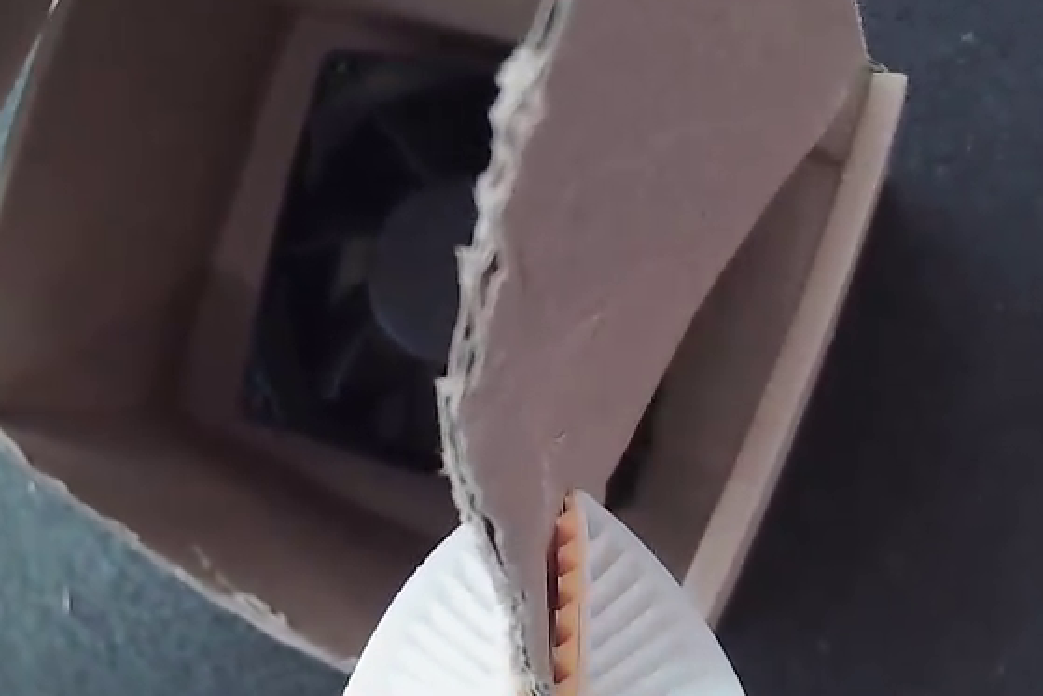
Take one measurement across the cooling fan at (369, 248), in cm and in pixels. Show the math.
True span ≈ 9.3 cm
Edge pixels: (339, 442), (400, 59)
Span in pixels = √((400 - 339)² + (442 - 59)²) = 388 px
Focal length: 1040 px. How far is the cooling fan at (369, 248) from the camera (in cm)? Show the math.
Distance = focal length · true span / span in pixels = 1040 · 9.3 / 388 = 24.9 cm
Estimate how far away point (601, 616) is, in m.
0.120
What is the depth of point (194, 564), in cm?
19.1
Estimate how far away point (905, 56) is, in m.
0.228
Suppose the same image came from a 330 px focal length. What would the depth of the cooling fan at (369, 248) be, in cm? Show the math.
Distance = focal length · true span / span in pixels = 330 · 9.3 / 388 = 7.9 cm
